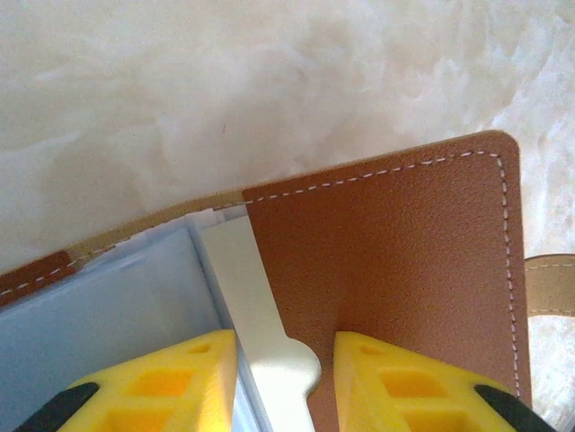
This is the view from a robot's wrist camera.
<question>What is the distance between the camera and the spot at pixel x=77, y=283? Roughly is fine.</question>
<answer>8 cm</answer>
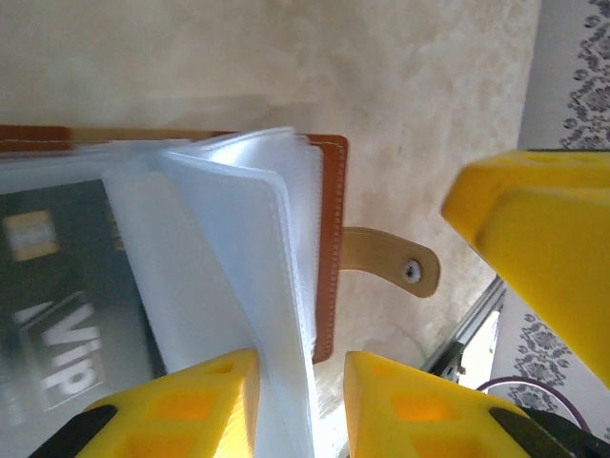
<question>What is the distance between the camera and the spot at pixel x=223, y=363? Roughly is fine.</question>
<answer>8 cm</answer>
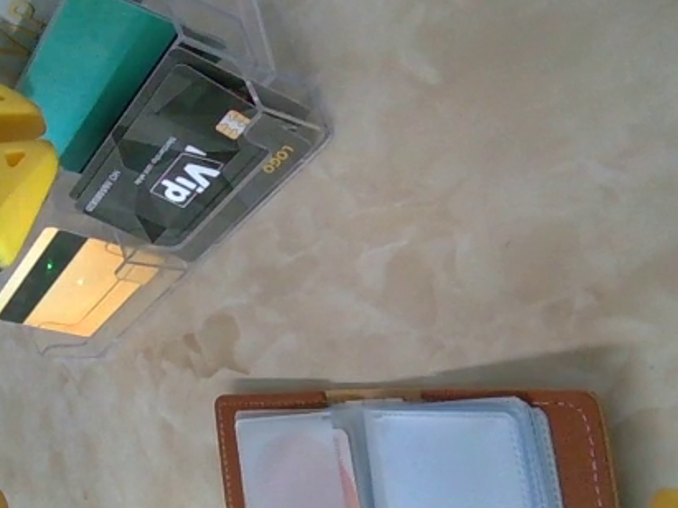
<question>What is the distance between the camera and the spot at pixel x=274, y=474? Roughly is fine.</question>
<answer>23 cm</answer>
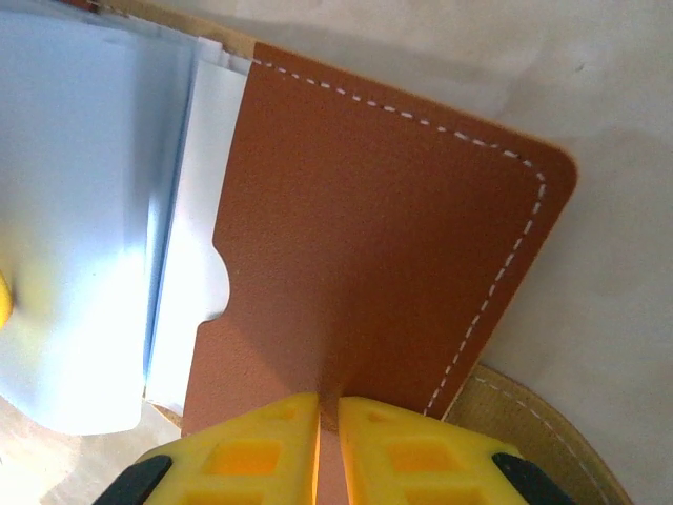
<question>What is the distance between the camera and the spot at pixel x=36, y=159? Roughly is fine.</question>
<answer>9 cm</answer>
